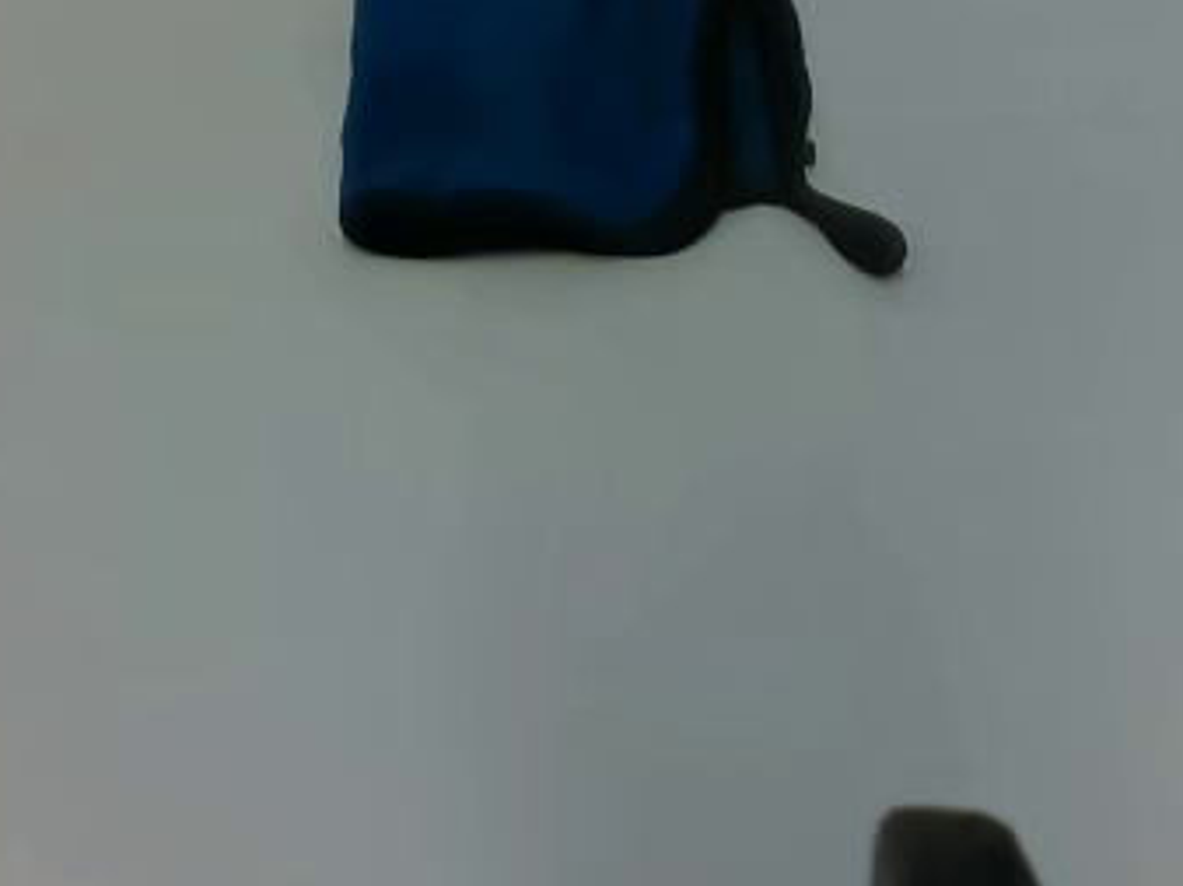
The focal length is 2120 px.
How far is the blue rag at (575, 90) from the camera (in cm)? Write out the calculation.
True size ≈ 12.5 cm
Endpoints: (353, 81), (811, 101)
Size in pixels = sqrt((811 - 353)^2 + (101 - 81)^2) = 458 px
Distance = focal length * true size / size in pixels = 2120 * 12.5 / 458 = 57.9 cm
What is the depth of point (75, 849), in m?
0.48
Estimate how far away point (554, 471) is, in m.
0.53
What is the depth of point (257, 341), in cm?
55.1
